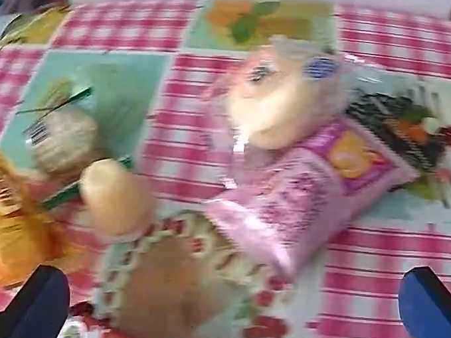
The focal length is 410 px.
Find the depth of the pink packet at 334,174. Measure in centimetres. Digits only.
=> 20.4
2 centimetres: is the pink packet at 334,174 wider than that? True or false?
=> true
